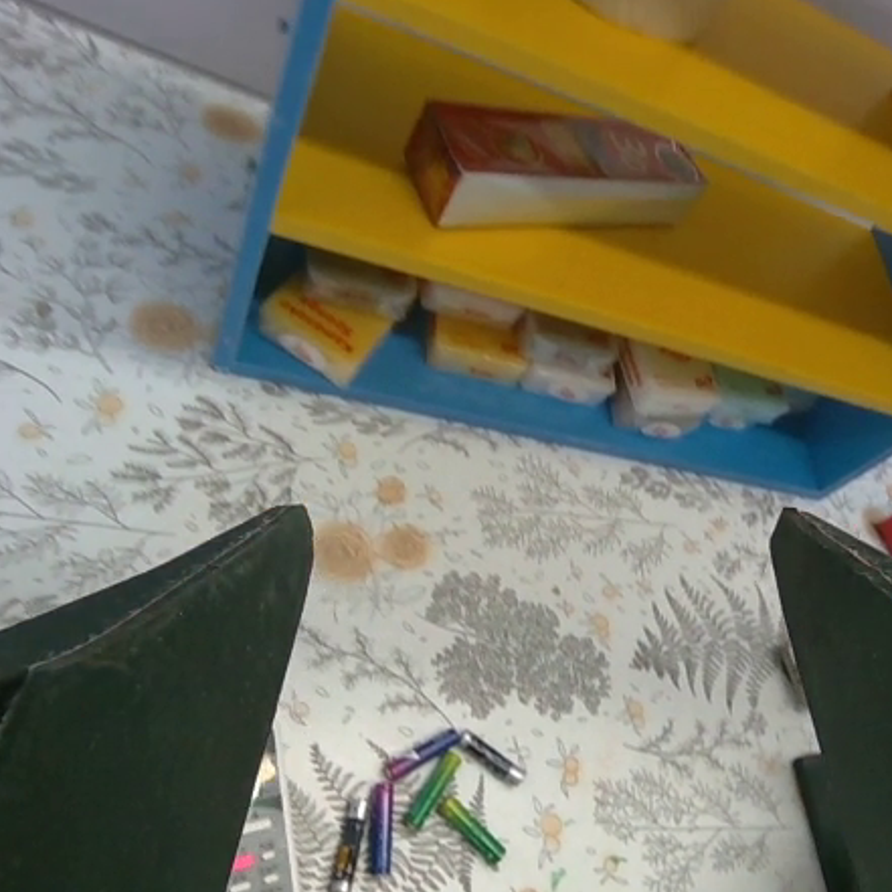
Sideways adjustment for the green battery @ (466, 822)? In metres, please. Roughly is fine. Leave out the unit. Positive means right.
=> -0.04
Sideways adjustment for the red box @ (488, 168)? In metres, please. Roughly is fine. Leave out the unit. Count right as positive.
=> -0.03
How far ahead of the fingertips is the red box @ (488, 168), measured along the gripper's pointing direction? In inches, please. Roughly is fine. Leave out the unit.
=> 12
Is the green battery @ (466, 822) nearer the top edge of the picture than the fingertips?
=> no
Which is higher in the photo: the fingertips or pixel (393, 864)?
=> the fingertips
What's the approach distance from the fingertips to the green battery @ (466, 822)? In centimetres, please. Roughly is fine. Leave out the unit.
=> 3
